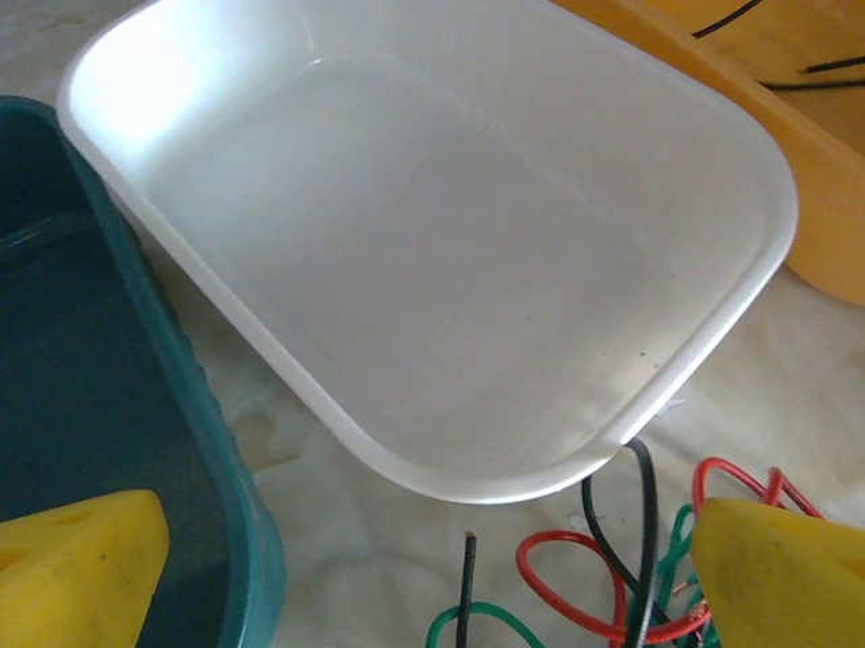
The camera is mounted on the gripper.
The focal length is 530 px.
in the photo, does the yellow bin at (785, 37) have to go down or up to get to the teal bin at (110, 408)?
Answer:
down
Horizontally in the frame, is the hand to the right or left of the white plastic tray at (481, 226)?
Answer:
left
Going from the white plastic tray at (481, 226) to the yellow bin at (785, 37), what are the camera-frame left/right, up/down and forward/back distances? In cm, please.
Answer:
right 15.7, up 10.2 and forward 3.2
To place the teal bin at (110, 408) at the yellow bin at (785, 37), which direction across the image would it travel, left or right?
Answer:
right
